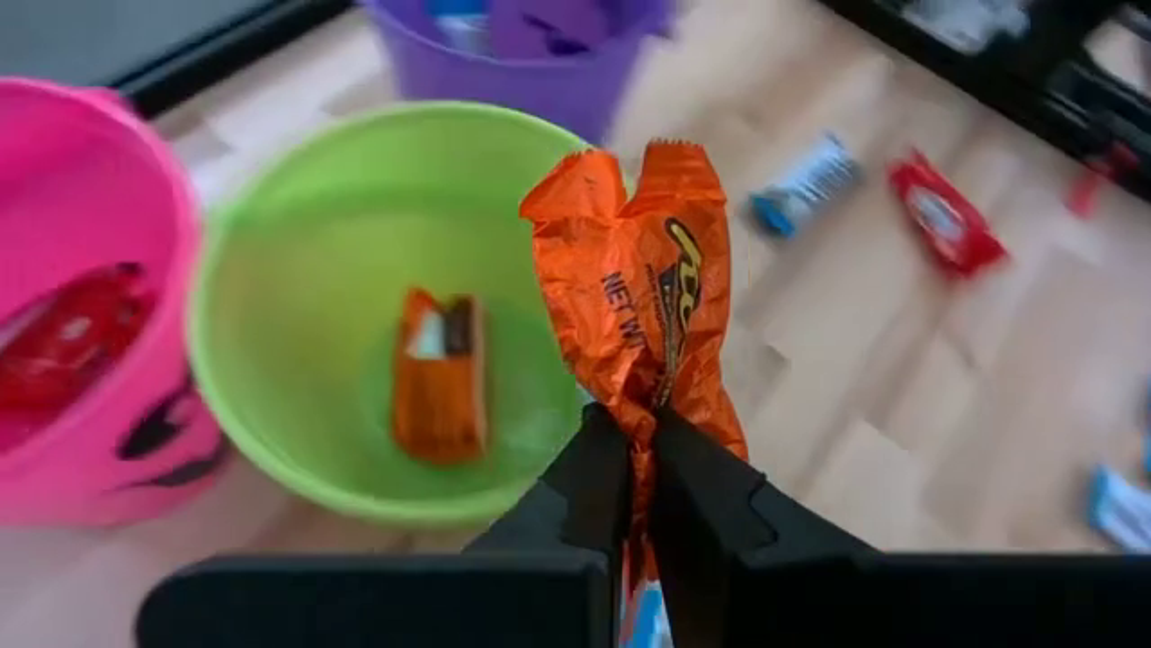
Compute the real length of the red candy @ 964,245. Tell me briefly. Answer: Estimated 79 mm.
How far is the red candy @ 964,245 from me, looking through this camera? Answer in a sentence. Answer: It's roughly 341 mm from the lens.
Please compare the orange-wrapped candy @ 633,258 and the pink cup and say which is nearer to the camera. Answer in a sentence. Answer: The orange-wrapped candy is the nearer one.
